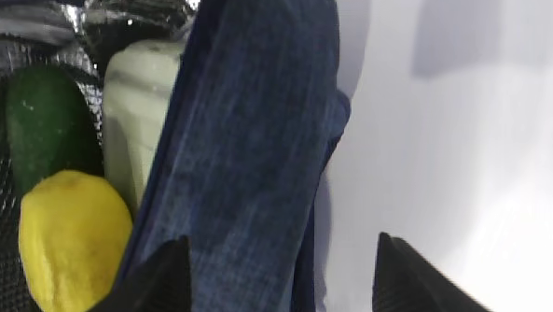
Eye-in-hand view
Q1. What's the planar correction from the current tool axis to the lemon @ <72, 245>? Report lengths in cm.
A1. It's 8.2 centimetres left and 3.0 centimetres down.

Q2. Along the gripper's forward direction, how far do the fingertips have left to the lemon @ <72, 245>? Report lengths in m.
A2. Still 0.059 metres.

